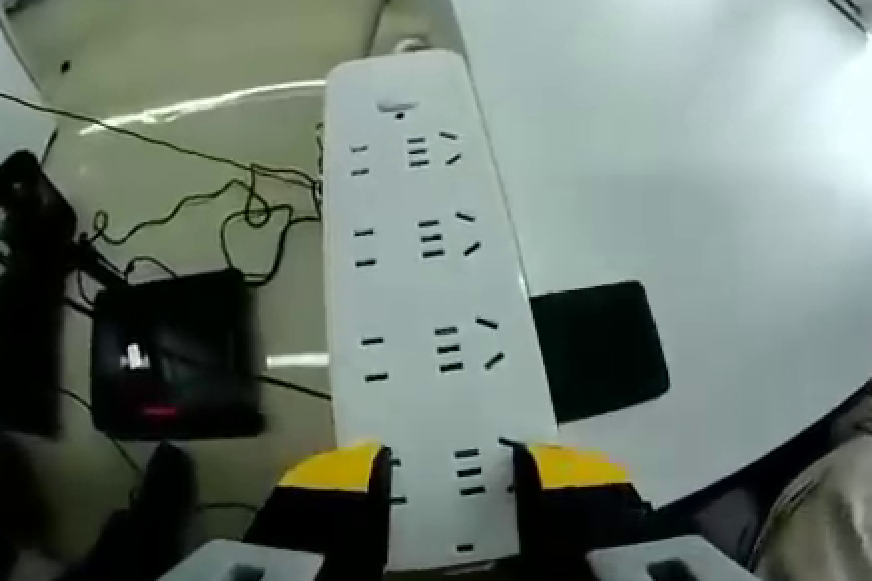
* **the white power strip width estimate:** 7 cm
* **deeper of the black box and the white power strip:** the black box
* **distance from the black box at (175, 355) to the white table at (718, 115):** 100 cm
